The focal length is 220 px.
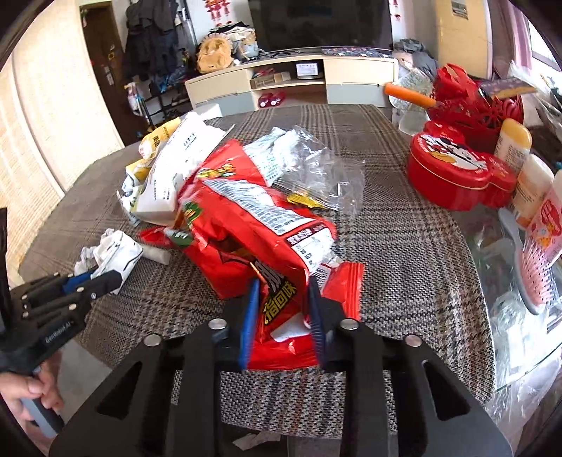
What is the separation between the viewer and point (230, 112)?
1378 millimetres

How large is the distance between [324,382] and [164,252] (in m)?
0.178

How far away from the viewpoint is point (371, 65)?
954 mm

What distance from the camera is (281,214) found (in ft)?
0.423

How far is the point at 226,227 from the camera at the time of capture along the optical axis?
0.125 m

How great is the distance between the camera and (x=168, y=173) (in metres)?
0.193

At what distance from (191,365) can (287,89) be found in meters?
1.723

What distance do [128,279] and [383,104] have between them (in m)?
1.560

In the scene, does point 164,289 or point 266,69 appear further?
point 266,69

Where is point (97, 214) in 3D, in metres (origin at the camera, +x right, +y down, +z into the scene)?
(-0.328, -0.030, 0.285)

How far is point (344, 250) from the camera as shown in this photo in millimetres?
165

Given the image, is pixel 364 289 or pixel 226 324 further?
pixel 364 289

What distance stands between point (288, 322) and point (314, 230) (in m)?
0.055

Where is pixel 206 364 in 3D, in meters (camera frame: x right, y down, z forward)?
(-0.023, 0.041, 0.055)

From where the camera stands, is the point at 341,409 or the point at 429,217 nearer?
the point at 341,409

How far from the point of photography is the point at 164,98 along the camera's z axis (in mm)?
1647

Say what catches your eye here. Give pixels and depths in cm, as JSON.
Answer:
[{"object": "chip bag", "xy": [253, 239], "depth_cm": 11.9}]

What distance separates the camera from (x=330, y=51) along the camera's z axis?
1.019 m
